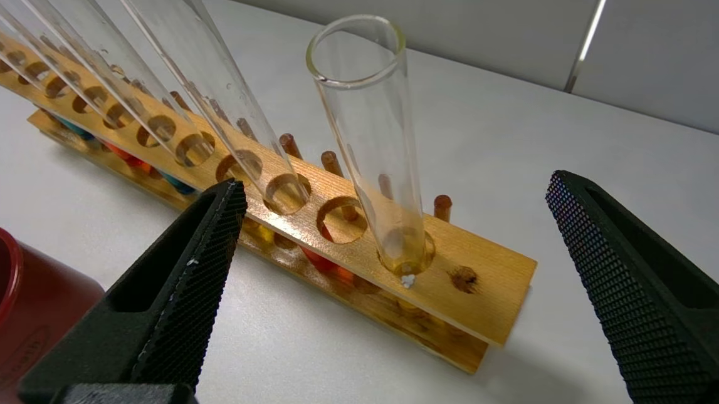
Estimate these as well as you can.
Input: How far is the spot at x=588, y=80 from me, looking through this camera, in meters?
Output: 0.286 m
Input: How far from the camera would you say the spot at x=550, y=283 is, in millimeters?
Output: 231 mm
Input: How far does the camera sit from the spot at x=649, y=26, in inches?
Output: 9.3 in
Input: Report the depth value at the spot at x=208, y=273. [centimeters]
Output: 9.6 cm
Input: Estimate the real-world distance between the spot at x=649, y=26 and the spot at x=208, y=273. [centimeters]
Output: 27.7 cm
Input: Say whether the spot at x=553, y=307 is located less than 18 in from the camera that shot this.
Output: yes
